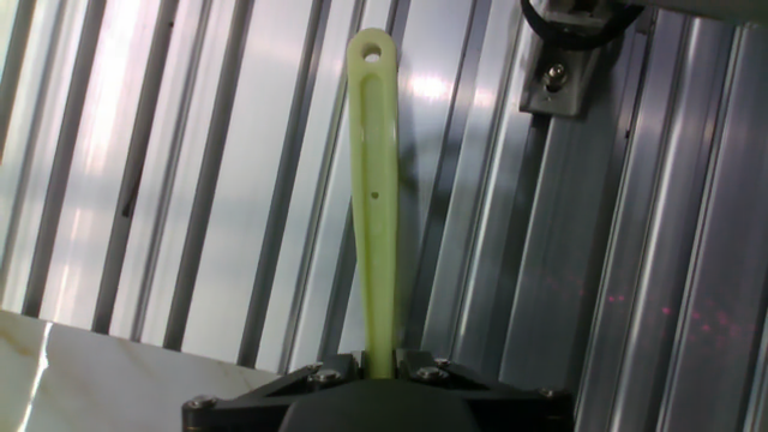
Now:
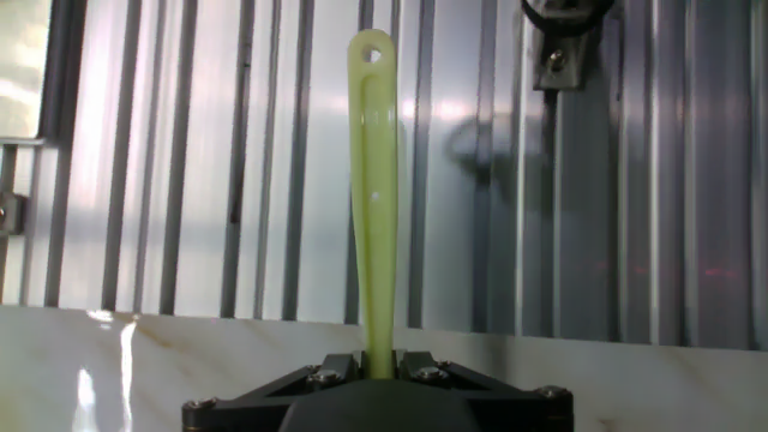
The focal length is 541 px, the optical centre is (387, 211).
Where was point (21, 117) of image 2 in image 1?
out of view
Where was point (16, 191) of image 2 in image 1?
out of view
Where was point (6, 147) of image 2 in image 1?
out of view
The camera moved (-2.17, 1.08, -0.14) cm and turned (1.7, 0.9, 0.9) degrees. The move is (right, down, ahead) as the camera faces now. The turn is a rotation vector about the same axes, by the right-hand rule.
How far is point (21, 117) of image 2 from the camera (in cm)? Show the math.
Match in image 1: out of view, so can't triangulate
Depth by eye: about 35.7 cm
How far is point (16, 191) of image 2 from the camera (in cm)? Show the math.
Match in image 1: out of view, so can't triangulate
Depth by eye: about 36.8 cm
